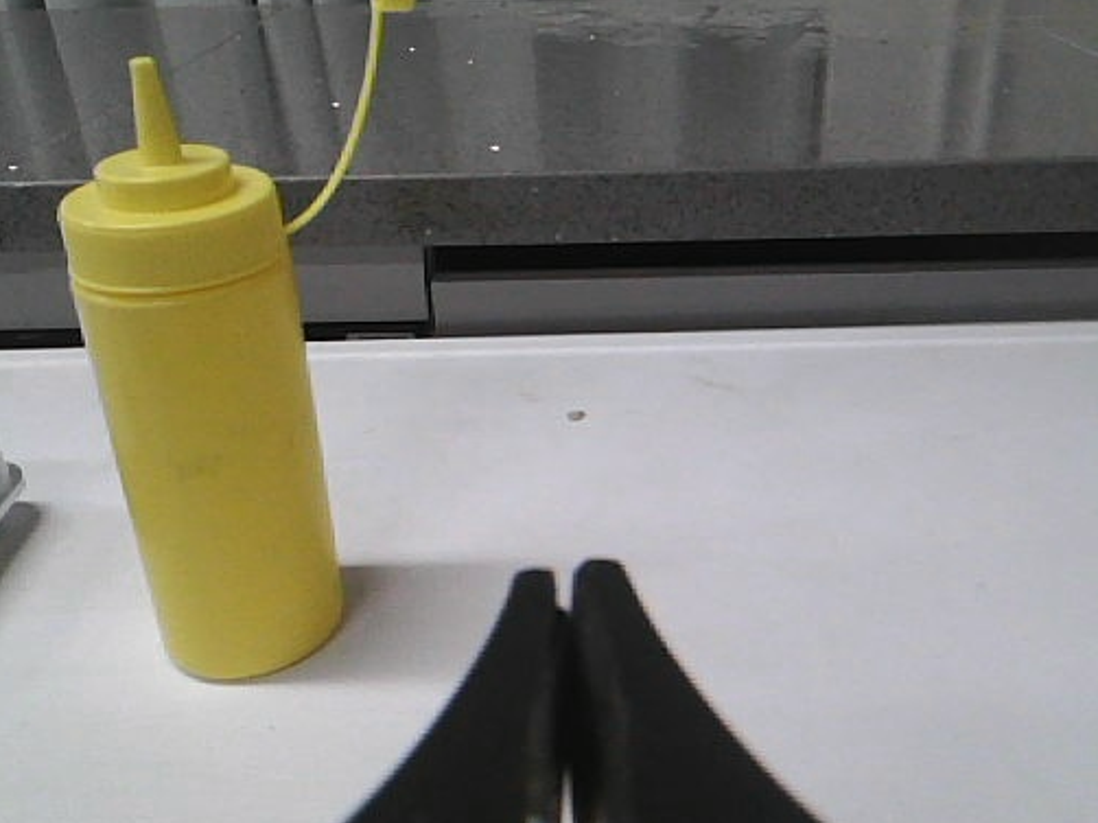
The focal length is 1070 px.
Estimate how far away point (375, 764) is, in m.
0.34
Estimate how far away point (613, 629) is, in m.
0.10
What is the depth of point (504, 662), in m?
0.09
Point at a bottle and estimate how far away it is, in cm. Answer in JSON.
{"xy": [182, 270], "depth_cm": 30.1}
